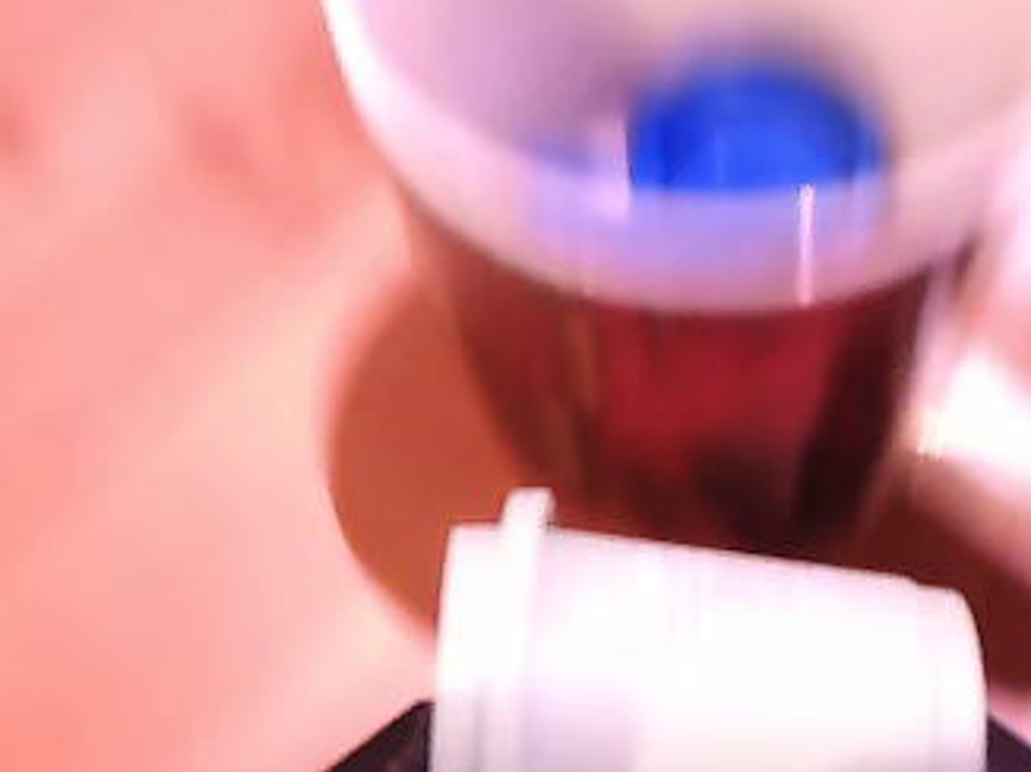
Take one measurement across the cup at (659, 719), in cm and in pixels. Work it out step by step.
Actual span ≈ 4.2 cm
Edge pixels: (433, 705), (986, 740)
Span in pixels = √((986 - 433)² + (740 - 705)²) = 554 px
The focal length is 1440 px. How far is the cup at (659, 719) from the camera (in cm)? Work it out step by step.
Depth = focal length · actual span / span in pixels = 1440 · 4.2 / 554 = 10.9 cm
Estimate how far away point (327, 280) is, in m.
0.243
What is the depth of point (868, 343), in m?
0.153
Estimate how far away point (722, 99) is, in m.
0.217
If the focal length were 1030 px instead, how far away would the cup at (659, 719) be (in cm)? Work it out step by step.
Depth = focal length · actual span / span in pixels = 1030 · 4.2 / 554 = 7.8 cm
